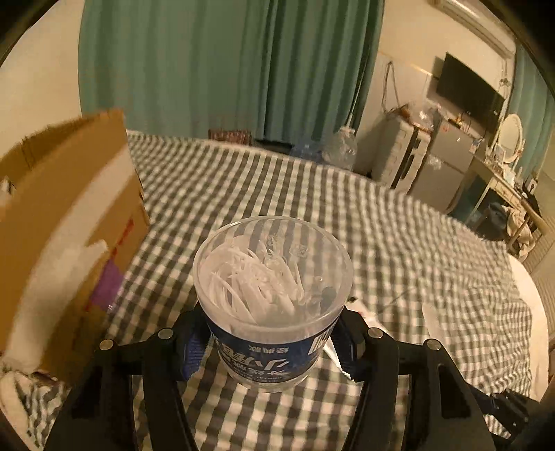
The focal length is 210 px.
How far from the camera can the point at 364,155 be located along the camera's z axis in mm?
1652

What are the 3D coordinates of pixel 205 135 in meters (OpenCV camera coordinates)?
(-0.392, -0.626, 1.171)

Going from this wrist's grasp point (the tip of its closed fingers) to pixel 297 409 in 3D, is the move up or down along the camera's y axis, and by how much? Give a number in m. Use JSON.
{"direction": "down", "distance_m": 0.107}

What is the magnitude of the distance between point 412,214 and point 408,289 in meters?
0.158

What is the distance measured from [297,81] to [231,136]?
786 millimetres

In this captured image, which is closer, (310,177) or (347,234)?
(347,234)

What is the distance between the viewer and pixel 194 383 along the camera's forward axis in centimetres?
13.9

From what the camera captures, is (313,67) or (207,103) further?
(313,67)

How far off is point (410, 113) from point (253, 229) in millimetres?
1617

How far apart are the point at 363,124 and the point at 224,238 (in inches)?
73.42

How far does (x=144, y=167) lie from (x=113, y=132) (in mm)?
217

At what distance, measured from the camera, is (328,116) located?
5.178ft

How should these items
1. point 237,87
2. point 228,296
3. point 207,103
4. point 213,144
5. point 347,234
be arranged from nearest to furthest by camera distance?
point 228,296 → point 347,234 → point 213,144 → point 207,103 → point 237,87

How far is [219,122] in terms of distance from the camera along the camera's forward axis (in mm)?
1309

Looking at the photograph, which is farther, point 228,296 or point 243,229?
point 243,229

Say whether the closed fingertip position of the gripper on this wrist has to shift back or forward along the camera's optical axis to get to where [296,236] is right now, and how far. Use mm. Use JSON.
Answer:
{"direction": "back", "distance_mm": 29}

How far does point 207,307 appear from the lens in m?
0.076

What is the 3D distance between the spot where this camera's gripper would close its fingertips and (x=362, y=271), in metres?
0.150

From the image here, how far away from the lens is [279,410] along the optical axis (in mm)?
132

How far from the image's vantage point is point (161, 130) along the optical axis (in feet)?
2.628

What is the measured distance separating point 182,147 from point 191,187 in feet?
0.435

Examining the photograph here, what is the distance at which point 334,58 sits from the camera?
1216mm

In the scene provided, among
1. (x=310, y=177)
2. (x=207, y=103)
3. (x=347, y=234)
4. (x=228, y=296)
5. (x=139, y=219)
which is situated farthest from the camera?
(x=207, y=103)

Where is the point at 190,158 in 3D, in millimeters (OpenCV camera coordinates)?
(-141, -144, 350)

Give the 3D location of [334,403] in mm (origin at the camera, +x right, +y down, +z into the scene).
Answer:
(57, 144, 137)

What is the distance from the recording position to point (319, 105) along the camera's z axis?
1.549 metres

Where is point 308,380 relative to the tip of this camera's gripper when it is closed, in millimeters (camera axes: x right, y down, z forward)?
(34, 88, 22)
